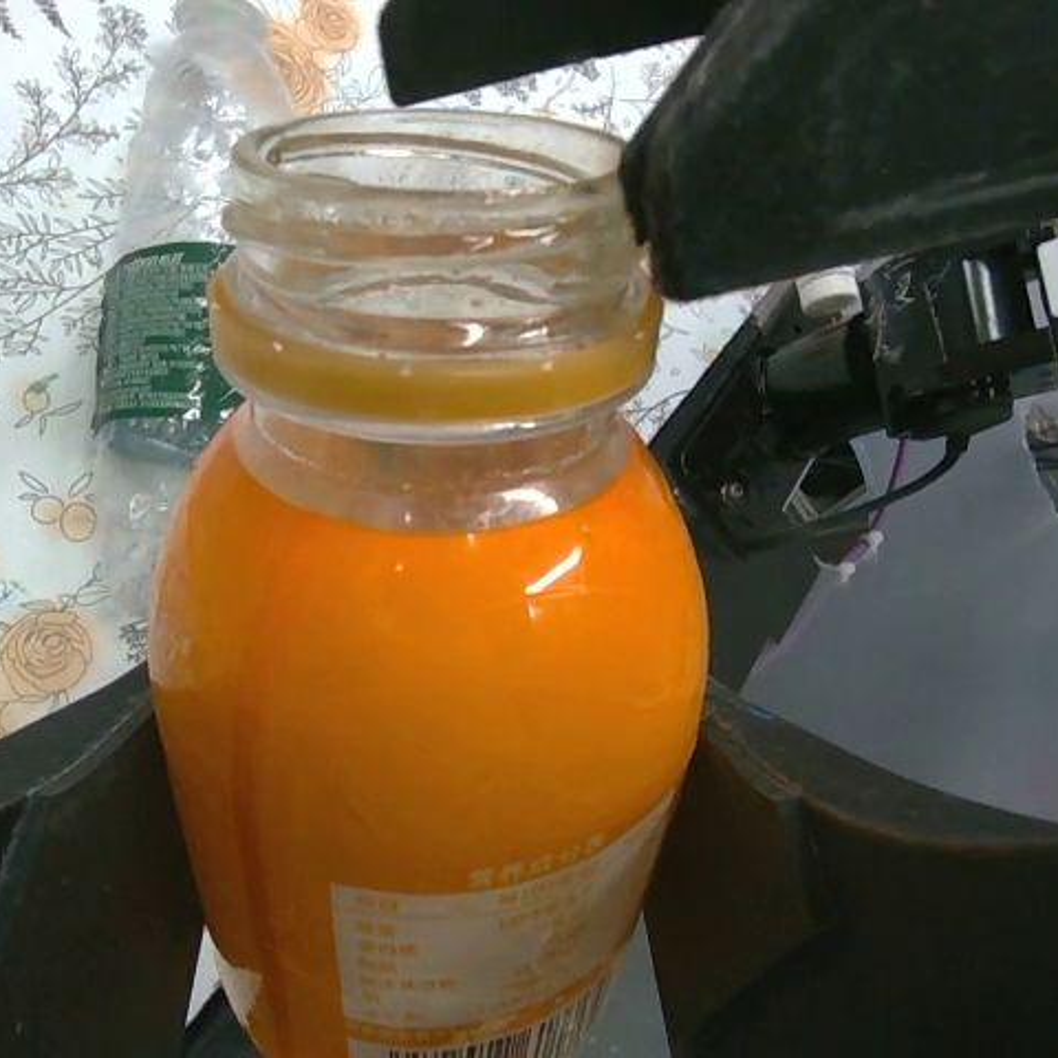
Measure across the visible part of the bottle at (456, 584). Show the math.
Real span ≈ 5.8 cm
Edges: (157, 584), (699, 584)
Span in pixels = 699 - 157 = 542 px
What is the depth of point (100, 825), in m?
0.08
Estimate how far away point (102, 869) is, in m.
0.08
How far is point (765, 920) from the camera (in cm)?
7.8
